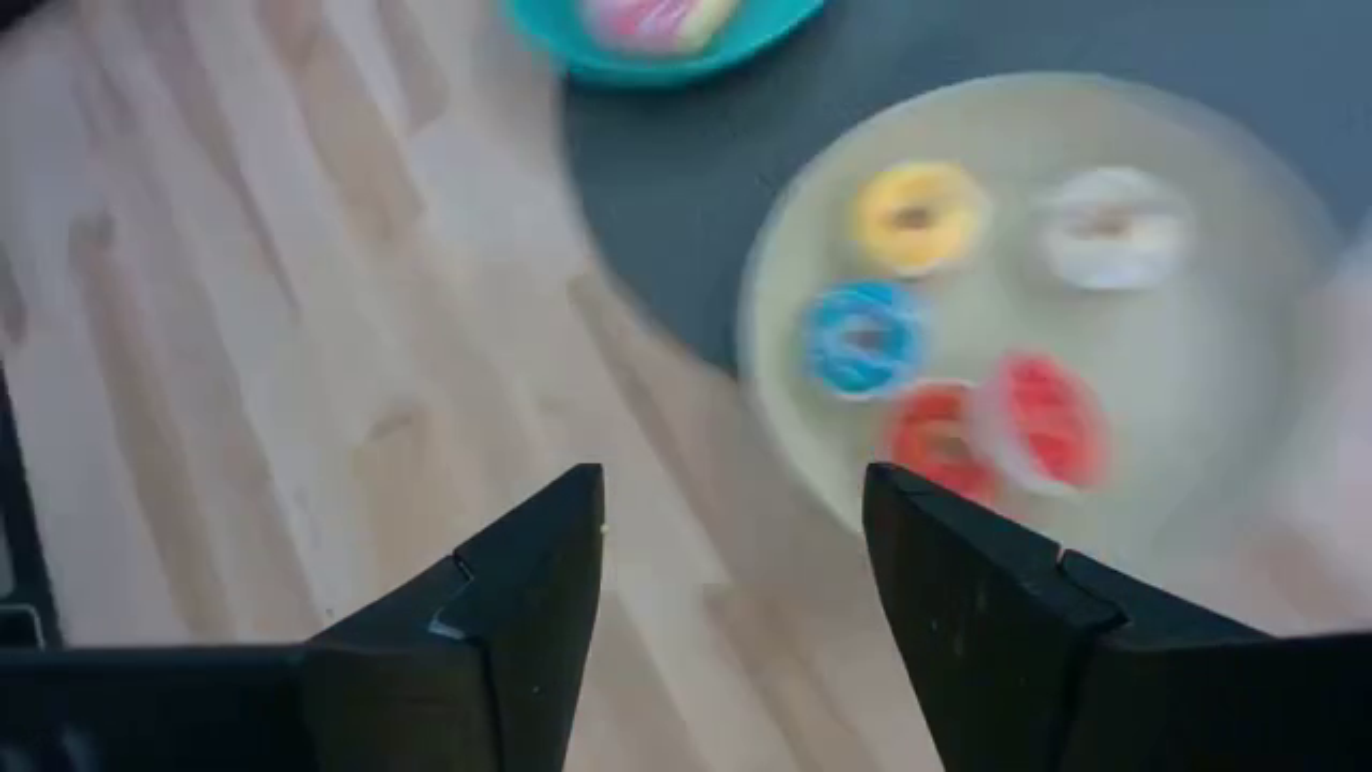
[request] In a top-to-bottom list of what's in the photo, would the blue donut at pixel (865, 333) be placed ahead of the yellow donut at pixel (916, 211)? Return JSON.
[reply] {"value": "no"}
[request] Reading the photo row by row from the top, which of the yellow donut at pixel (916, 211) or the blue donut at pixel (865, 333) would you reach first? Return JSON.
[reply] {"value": "the yellow donut"}
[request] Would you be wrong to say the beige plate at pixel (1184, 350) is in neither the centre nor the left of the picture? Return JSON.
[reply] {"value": "no"}
